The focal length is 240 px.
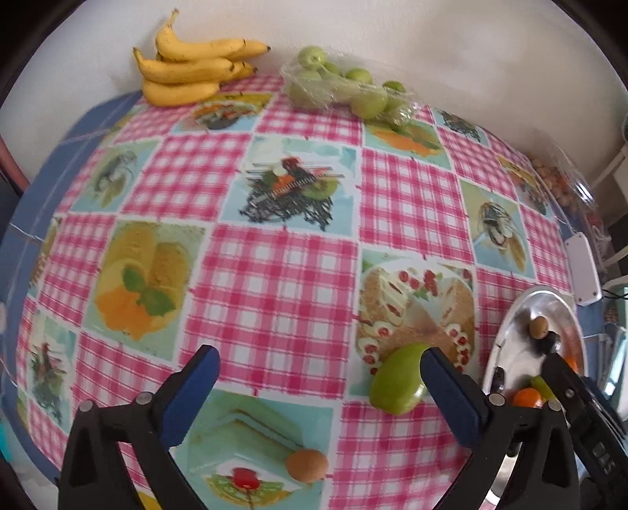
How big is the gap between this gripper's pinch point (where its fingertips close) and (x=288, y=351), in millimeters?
42

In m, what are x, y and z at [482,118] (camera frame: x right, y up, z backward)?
(0.314, 0.302, -0.305)

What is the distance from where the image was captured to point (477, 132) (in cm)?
30.7

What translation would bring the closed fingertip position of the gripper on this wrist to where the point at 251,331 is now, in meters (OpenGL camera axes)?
(-0.048, -0.005, -0.035)

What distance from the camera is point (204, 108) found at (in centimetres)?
25.6

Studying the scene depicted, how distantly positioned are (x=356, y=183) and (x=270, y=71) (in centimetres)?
30.3

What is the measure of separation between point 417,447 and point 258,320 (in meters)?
0.160

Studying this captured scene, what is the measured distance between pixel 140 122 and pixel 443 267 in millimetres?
462

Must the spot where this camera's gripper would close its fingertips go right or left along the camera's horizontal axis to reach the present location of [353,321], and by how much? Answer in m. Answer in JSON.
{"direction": "right", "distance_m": 0.026}

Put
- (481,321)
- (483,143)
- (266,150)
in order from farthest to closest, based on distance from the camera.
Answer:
(483,143) > (266,150) > (481,321)

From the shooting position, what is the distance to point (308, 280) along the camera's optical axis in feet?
0.598

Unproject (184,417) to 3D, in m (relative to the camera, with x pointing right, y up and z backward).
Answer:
(-0.049, -0.052, -0.068)

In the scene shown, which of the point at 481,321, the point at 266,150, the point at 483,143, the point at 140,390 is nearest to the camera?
the point at 140,390

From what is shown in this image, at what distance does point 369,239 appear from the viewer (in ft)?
0.656

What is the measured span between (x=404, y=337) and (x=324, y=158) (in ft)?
0.618

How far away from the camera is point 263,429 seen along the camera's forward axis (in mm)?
141

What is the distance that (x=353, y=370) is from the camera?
16.3 cm

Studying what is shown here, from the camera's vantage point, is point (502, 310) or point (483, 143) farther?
point (483, 143)

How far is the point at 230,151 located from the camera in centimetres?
22.2

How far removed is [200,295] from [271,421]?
0.351 ft

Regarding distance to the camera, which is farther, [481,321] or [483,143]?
[483,143]

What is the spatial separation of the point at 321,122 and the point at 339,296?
21.4cm

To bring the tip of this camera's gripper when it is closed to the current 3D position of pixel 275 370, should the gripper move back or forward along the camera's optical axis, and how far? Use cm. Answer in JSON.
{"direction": "forward", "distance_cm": 2.7}

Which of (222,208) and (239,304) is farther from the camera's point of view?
(222,208)

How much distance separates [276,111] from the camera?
255mm

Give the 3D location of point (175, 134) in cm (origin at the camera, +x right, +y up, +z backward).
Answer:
(-18.2, 18.1, -22.9)

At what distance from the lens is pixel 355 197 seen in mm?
215
